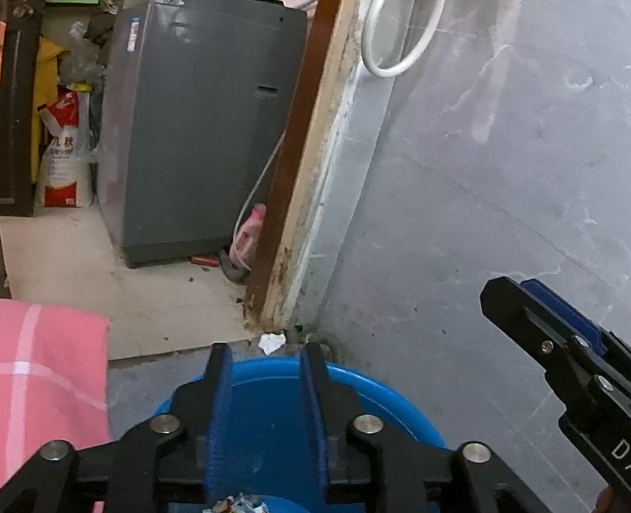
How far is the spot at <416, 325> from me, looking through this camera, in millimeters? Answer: I'd estimate 740 mm.
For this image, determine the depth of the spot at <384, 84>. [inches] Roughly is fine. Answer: The spot at <384, 84> sits about 29 in away.
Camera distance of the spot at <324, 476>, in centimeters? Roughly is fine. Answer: 7 cm, roughly.
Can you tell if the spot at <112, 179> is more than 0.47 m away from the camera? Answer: Yes.
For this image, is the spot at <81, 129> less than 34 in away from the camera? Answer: No.
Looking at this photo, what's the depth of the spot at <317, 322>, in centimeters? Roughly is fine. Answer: The depth is 102 cm.
